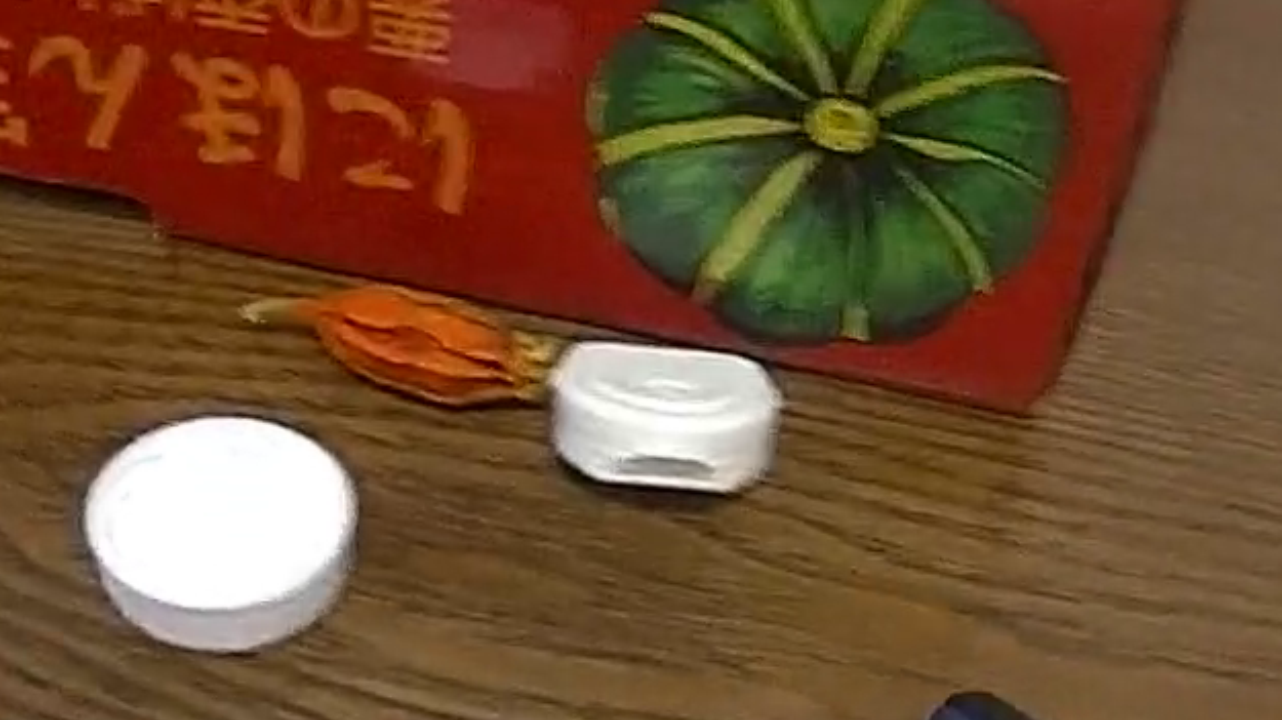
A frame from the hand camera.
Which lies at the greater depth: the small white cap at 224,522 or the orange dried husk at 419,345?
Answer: The orange dried husk.
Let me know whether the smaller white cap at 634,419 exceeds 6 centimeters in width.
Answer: No.
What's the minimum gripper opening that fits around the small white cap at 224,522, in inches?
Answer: 1.2 inches.
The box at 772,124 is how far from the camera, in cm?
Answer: 18.9 centimeters.
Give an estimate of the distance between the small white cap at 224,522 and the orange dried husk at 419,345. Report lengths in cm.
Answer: 4.1 centimeters.
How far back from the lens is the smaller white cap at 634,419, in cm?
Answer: 18.5 centimeters.
